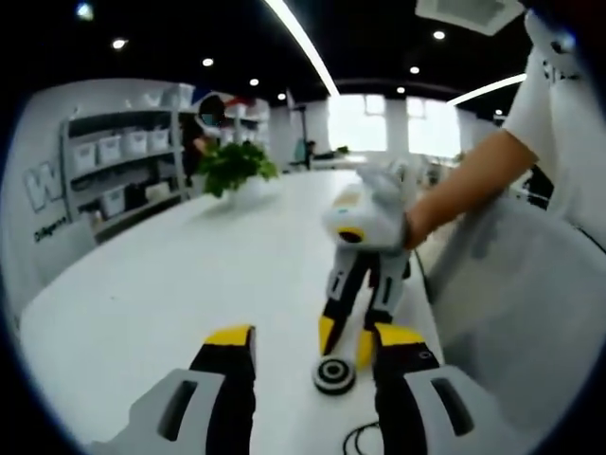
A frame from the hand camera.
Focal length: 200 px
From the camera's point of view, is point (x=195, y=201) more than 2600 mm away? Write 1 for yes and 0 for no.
0
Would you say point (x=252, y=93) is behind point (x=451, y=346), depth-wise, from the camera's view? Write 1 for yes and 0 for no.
1
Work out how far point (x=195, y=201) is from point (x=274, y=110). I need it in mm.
4480
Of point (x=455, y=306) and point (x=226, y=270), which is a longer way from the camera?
point (x=226, y=270)
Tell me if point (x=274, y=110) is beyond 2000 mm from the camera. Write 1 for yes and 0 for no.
1
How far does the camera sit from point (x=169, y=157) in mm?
2147
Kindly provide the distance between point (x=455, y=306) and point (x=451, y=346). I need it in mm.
59
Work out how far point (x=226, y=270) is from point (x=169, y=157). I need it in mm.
2737
